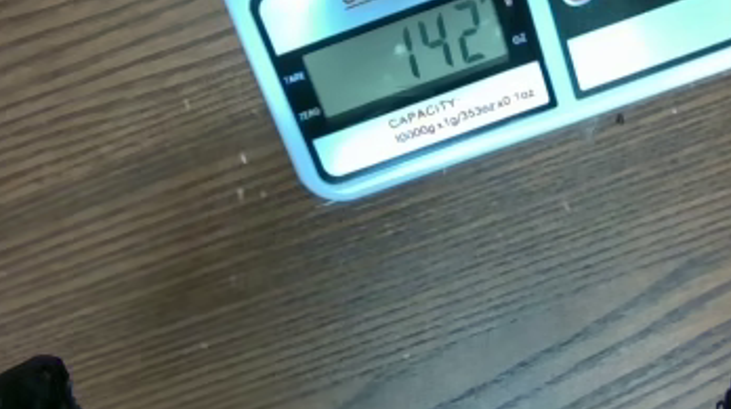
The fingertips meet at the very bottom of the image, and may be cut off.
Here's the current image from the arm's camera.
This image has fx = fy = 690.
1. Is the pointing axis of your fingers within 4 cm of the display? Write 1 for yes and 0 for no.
1
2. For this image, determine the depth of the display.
18.1 cm
